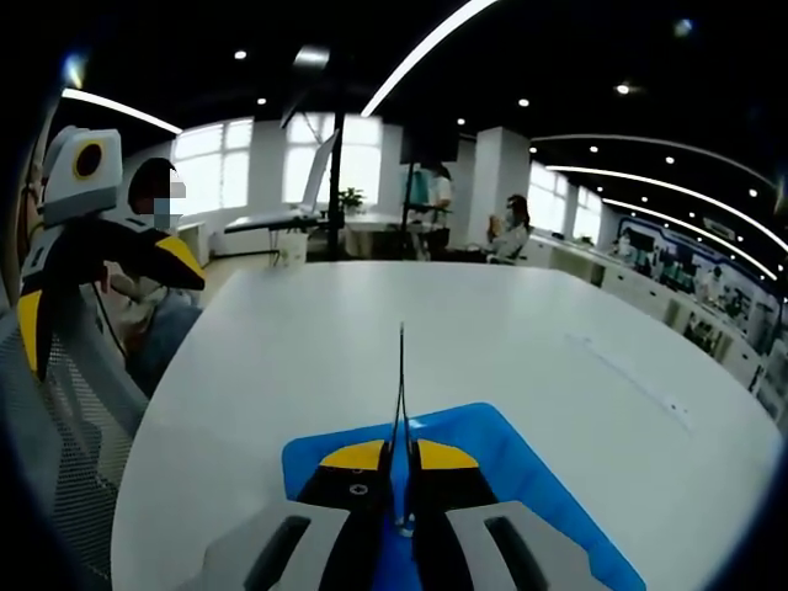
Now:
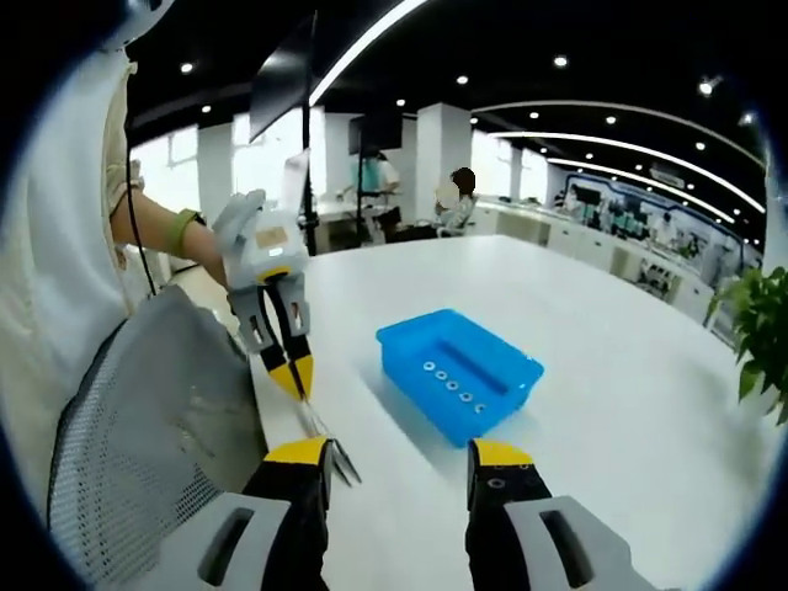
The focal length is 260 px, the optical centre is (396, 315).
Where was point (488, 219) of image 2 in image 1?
[541, 253]
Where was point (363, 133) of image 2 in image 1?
[414, 143]
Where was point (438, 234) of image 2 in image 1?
[487, 261]
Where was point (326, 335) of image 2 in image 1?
[259, 389]
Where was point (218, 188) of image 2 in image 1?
[267, 184]
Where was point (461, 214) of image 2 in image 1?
[513, 243]
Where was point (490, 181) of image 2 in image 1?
[544, 215]
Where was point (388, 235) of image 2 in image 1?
[434, 256]
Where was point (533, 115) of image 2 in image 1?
[593, 149]
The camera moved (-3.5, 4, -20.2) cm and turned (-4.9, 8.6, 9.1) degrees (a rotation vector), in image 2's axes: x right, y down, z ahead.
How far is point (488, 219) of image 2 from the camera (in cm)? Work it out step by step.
In image 1: (541, 253)
Lens distortion: too large to triangulate
Estimated depth ≈ 301.7 cm
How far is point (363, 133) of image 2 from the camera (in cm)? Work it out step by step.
In image 1: (414, 143)
Lens distortion: too large to triangulate
Estimated depth ≈ 157.3 cm
